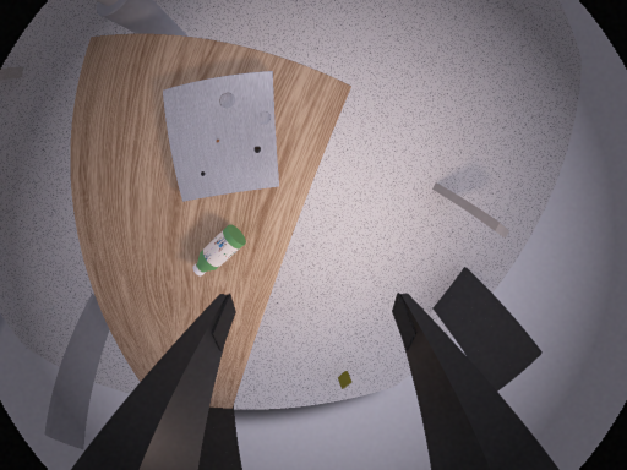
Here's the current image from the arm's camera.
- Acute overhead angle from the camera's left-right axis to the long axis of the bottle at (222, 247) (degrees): 36 deg
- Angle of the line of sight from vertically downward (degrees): 35 deg
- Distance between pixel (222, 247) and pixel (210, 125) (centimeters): 23.3 centimeters
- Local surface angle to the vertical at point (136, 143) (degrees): 90 deg
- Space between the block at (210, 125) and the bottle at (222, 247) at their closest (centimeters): 7.0 centimeters
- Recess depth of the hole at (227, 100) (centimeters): 0.9 centimeters
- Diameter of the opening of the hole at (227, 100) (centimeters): 2.7 centimeters
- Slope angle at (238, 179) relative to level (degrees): 0 deg
